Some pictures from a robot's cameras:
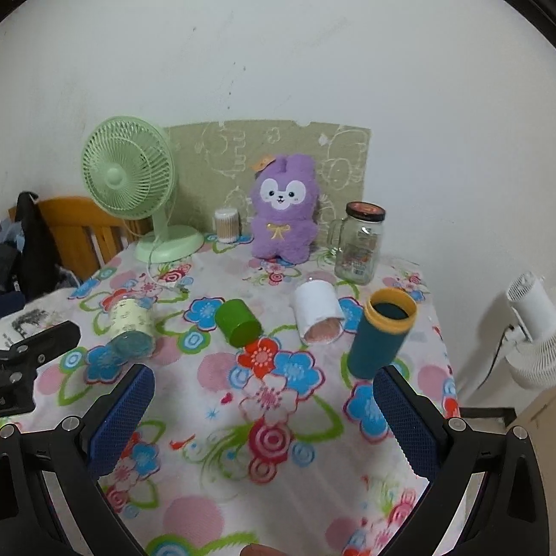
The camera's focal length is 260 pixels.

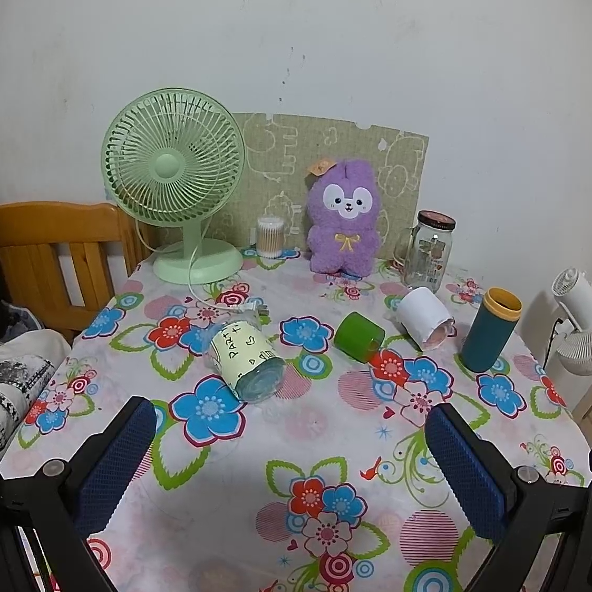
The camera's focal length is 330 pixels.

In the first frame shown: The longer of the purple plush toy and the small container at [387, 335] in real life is the purple plush toy.
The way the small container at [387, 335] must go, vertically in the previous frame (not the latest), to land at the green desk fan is up.
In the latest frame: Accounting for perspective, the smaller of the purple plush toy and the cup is the cup.
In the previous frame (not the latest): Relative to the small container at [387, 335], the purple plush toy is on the left in the image.
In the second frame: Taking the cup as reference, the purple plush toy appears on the left side in the photo.
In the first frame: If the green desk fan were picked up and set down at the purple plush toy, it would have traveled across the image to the right.
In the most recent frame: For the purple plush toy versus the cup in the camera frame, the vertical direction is up.
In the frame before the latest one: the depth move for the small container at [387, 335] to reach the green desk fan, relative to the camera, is farther
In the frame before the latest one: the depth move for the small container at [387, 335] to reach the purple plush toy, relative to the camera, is farther
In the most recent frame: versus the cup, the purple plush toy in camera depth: farther
